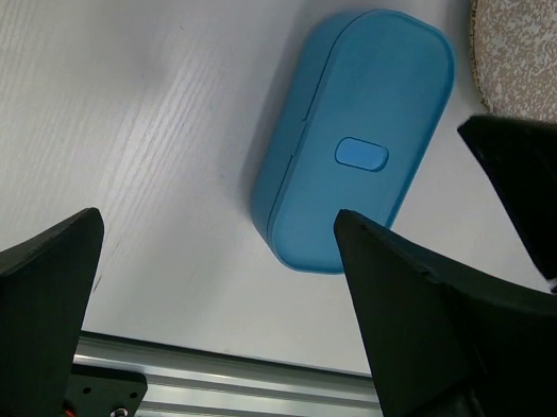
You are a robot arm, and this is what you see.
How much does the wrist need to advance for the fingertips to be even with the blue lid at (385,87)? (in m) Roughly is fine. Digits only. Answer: 0.14
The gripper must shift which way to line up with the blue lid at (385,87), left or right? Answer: right
